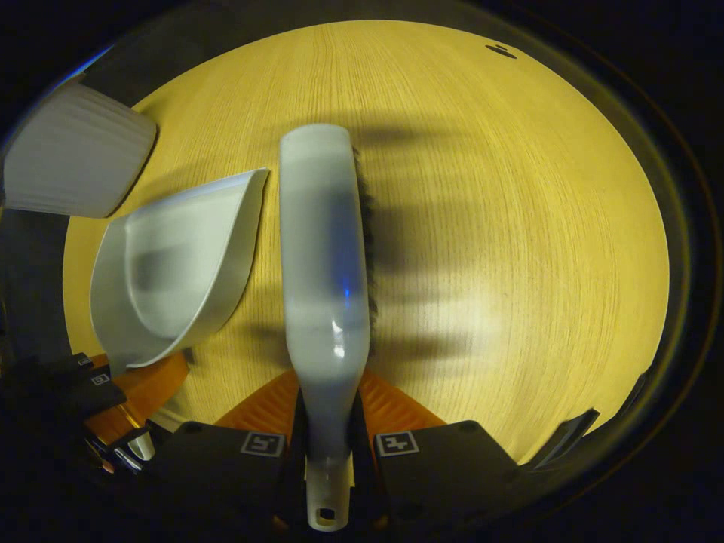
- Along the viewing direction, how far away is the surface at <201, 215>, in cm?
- Maybe 14.7 cm.
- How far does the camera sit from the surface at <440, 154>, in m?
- It's about 0.134 m away.
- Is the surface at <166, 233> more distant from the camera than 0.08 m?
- Yes
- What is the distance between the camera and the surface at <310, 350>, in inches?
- Looks like 3.7 in.
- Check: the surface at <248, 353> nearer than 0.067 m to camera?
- No
